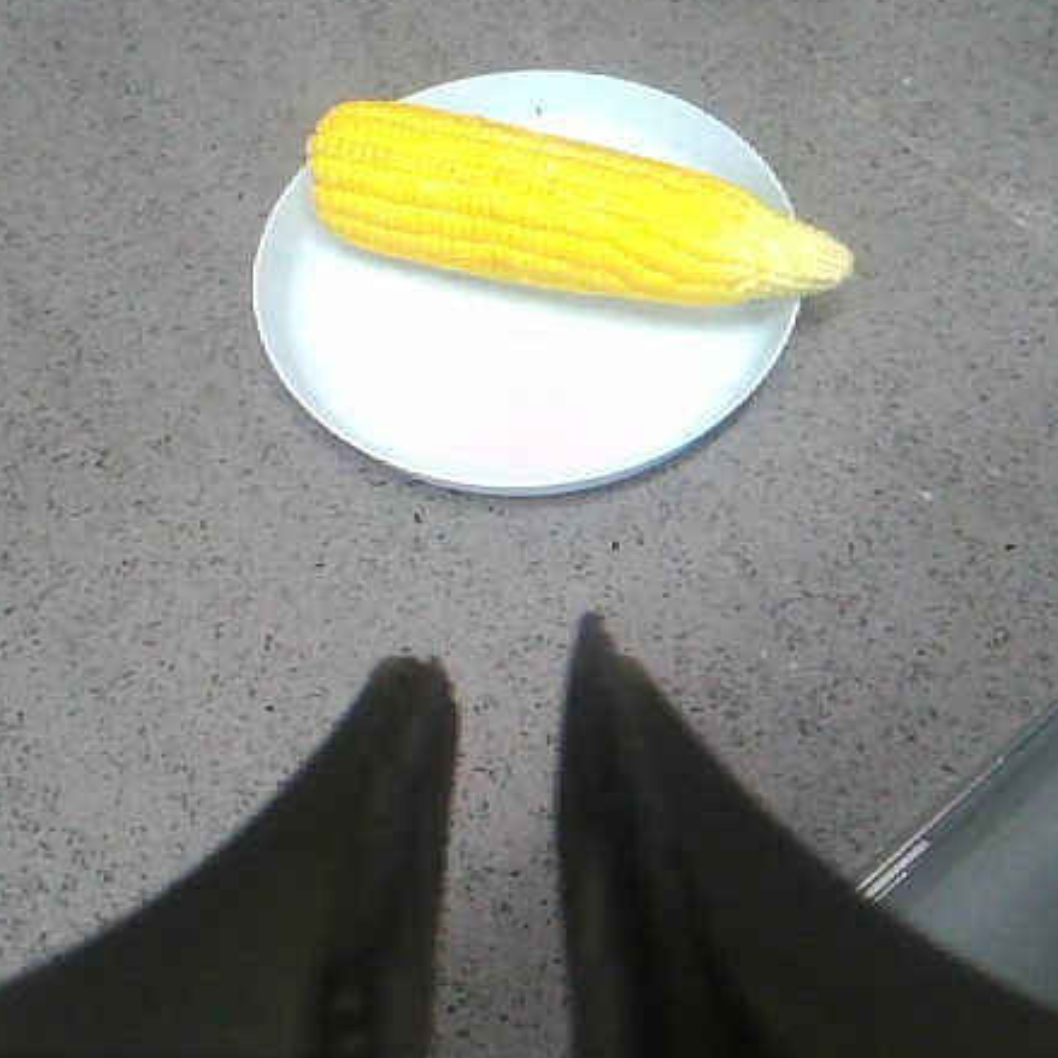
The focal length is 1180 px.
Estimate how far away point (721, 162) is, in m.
0.419
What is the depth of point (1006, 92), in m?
0.451
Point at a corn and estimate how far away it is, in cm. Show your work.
Location: (420, 184)
Endpoints: (310, 159), (844, 277)
Size in pixels = √((844 − 310)² + (277 − 159)²) = 547 px
Actual size ≈ 17.7 cm
Distance from the camera = focal length × actual size ÷ size in pixels = 1180 × 17.7 ÷ 547 = 38.2 cm
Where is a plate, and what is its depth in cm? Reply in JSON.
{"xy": [495, 389], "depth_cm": 38.5}
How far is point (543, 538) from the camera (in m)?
0.358
